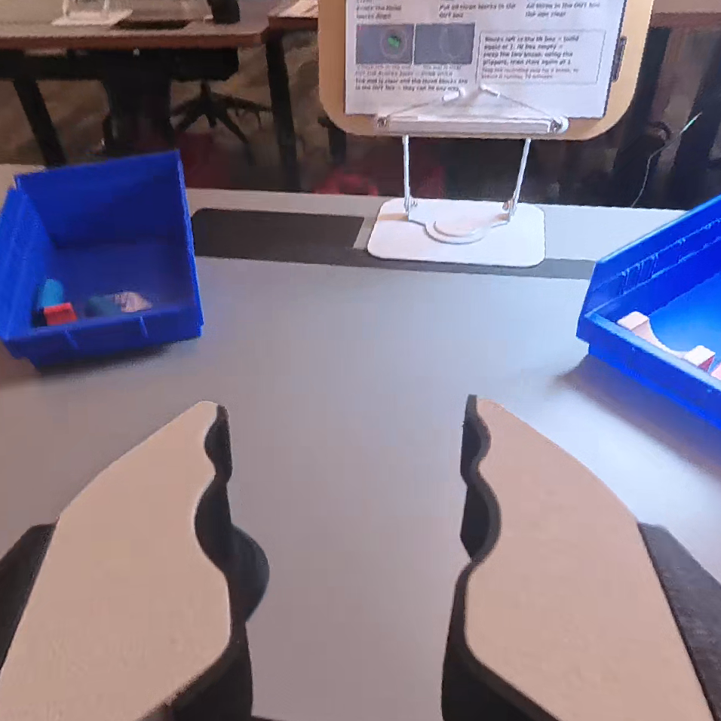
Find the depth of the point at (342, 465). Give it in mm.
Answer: Looks like 536 millimetres.
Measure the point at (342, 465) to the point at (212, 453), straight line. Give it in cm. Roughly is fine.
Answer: That's roughly 44 centimetres.
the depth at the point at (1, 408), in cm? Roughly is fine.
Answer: The point at (1, 408) sits about 62 centimetres away.
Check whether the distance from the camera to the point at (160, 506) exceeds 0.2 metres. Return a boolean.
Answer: false
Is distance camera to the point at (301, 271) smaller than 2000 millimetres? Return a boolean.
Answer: true
